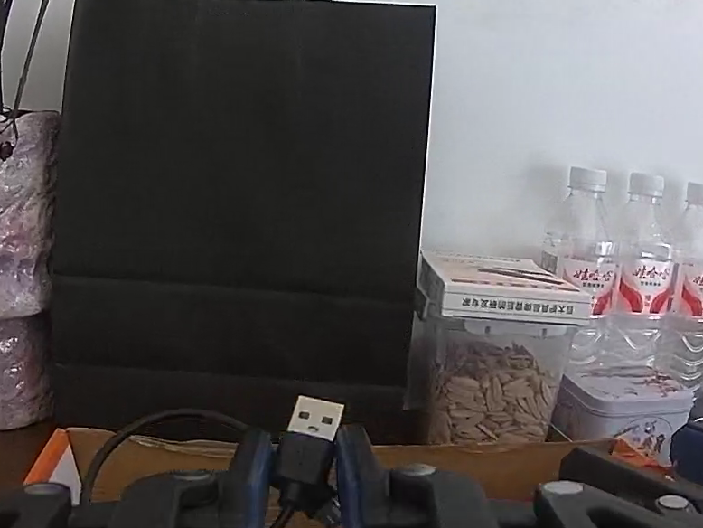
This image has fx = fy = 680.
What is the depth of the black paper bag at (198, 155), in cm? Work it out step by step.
True span ≈ 24.6 cm
Edges: (60, 148), (423, 168)
Span in the image = √((423 − 60)² + (168 − 148)²) = 364 px
Distance = focal length × true span ÷ span in the image = 680 × 24.6 ÷ 364 = 46.0 cm
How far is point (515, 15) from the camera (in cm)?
53.0
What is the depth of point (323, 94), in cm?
43.4
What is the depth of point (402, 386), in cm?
46.7
